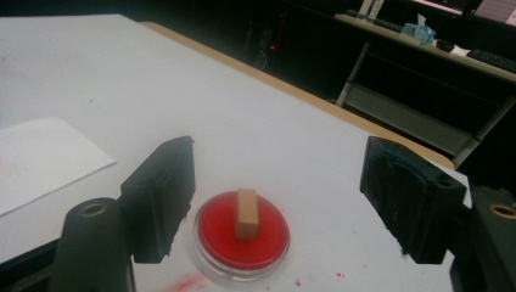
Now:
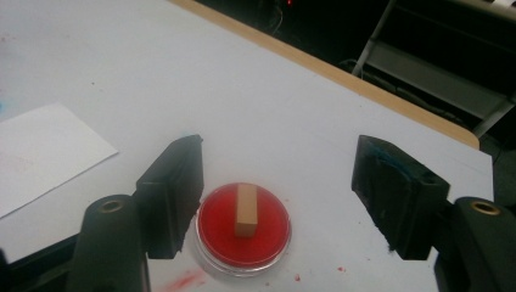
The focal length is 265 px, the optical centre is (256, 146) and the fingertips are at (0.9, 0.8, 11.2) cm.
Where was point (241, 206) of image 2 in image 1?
[242, 207]
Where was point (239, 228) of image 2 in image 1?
[239, 229]
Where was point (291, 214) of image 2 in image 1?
[288, 223]
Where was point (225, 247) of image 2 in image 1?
[226, 250]
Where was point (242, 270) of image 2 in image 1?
[243, 273]
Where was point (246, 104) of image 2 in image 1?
[239, 123]
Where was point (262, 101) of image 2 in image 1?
[254, 122]
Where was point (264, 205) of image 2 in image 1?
[263, 210]
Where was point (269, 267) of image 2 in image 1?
[270, 270]
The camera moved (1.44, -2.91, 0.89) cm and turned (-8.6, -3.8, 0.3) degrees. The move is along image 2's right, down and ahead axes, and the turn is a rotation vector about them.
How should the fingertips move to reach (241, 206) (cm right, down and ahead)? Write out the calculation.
Same point in image 1: (242, 207)
Lens distortion: small
Corrected for the turn = (242, 207) rotated by (8.6, 3.8, -0.3) degrees = (260, 166)
Shift in y = 166 - 206 = -40 px
Pixels from centre = 166 - 146 = 20 px
Depth = (focal length × move down - pixels from centre × move ahead) / shift = (265 × (-2.91) - 20 × 0.89) / (-40) = (-771.15 - 17.8) / (-40) = -788.95 / (-40) = 19.7 cm
Right of the camera = (x - centre x) × depth / focal length = (241 - 256) × 19.7 / 265 = -1.1 cm
Down from the camera = (y - centre y) × depth / focal length = (206 - 146) × 19.7 / 265 = 4.5 cm
Offset = (right, down, depth) - fingertips = (-1.1, 4.5, 19.7) - (0.9, 0.8, 11.2) = (-2.0, 3.7, 8.5) cm
Is that point where the fingertips would close? no
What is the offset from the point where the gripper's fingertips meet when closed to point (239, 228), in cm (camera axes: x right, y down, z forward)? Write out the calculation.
Same point in image 1: (239, 229)
Lens distortion: small
Corrected for the turn = (239, 229) rotated by (8.6, 3.8, -0.3) degrees = (257, 187)
Shift in y = 187 - 228 = -41 px
Pixels from centre = 187 - 146 = 41 px
Depth = (focal length × move down - pixels from centre × move ahead) / shift = (265 × (-2.91) - 41 × 0.89) / (-41) = (-771.15 - 36.49) / (-41) = -807.64 / (-41) = 19.7 cm
Right of the camera = (x - centre x) × depth / focal length = (239 - 256) × 19.7 / 265 = -1.3 cm
Down from the camera = (y - centre y) × depth / focal length = (228 - 146) × 19.7 / 265 = 6.1 cm
Offset = (right, down, depth) - fingertips = (-1.3, 6.1, 19.7) - (0.9, 0.8, 11.2) = (-2.2, 5.3, 8.5) cm
Is that point where the fingertips would close? no
